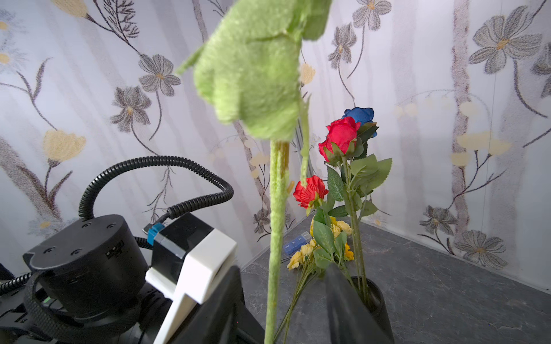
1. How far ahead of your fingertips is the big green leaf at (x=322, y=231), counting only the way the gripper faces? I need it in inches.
About 8.9 inches.
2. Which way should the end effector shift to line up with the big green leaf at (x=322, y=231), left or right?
Right, as far as I can tell.
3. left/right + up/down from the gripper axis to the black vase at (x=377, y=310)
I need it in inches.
To center the black vase at (x=377, y=310) on the tool axis, the gripper moves 6.1 inches right and 9.5 inches down.
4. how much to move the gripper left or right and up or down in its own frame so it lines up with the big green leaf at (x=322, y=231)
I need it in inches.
Move the gripper 3.2 inches right and 7.3 inches down.
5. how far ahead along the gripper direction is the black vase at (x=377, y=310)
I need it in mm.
Looks like 121 millimetres.
